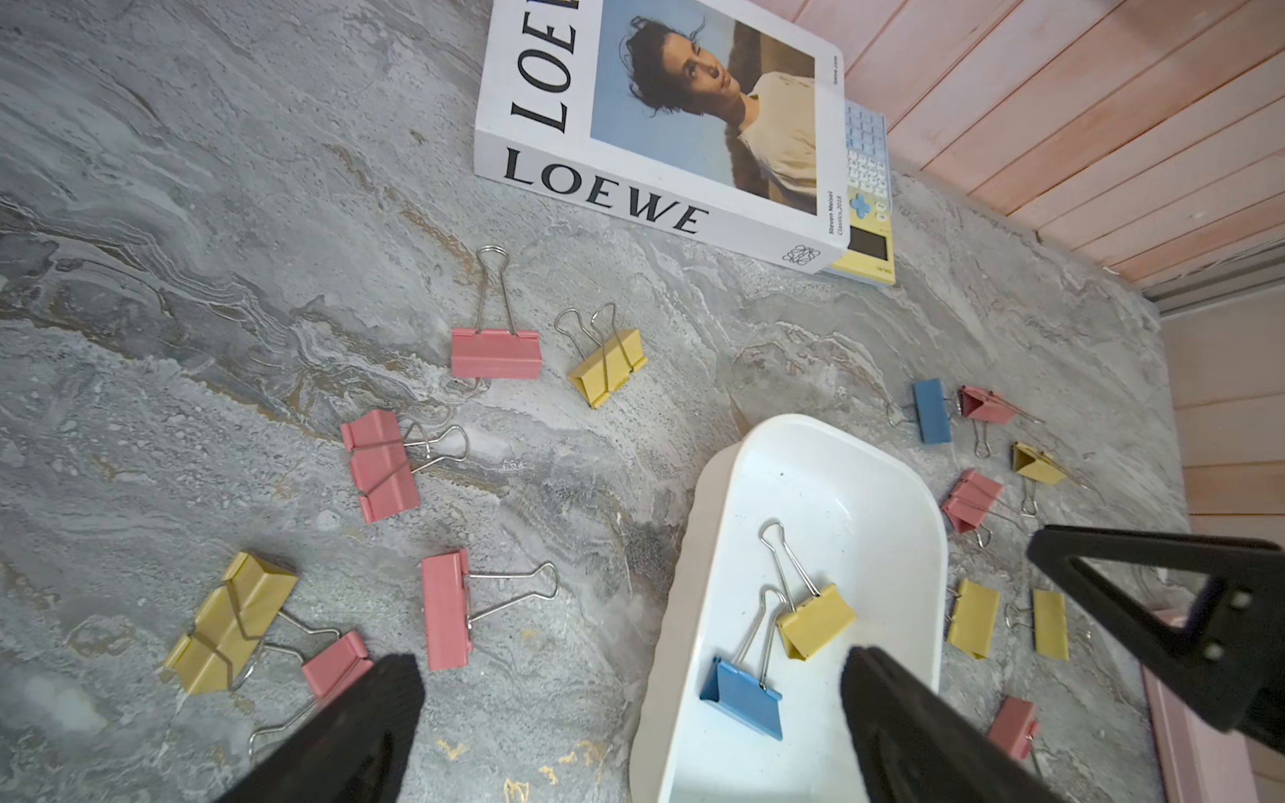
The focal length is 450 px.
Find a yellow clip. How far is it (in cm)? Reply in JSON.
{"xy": [211, 654], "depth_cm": 19.2}
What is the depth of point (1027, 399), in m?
0.439
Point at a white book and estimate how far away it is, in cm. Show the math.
Position in the image: (662, 112)
Opposite edges: (486, 51), (846, 157)
Size in pixels = sqrt((846 - 486)**2 + (157 - 51)**2) = 375 px
Physical size ~ 26.2 cm
Distance from the camera = focal length * physical size / size in pixels = 450 * 26.2 / 375 = 31.4 cm
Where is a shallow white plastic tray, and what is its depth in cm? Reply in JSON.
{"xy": [850, 500], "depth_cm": 31.8}
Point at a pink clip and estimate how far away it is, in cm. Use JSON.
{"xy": [1014, 726], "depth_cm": 34.7}
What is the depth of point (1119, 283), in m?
0.536
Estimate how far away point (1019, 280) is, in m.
0.467
